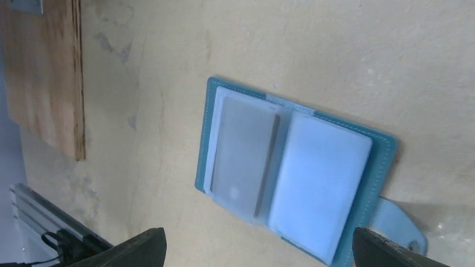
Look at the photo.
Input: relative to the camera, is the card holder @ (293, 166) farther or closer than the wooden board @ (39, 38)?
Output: closer
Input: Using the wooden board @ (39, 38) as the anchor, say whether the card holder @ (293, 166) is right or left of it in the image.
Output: right
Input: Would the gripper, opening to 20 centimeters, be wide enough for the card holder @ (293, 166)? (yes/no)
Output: yes
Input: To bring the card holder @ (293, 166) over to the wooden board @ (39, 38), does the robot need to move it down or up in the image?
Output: up
